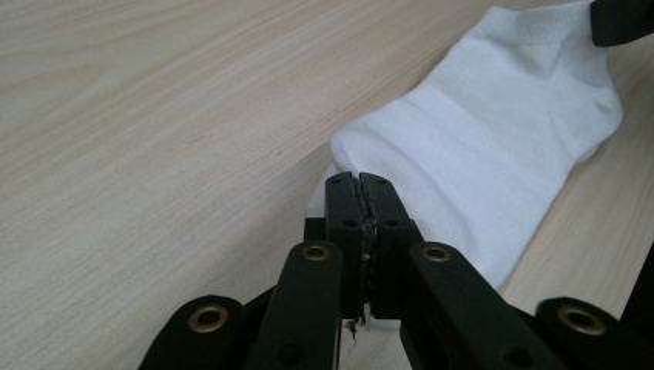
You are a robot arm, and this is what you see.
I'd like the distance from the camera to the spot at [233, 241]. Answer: About 129 millimetres.
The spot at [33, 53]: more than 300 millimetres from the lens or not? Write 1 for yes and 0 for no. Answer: 0
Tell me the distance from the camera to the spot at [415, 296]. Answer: About 70 millimetres.
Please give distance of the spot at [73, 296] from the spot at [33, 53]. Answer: About 117 millimetres.
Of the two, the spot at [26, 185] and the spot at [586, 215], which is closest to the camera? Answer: The spot at [26, 185].
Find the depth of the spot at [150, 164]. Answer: About 138 millimetres.
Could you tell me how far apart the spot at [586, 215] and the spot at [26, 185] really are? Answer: About 245 millimetres.
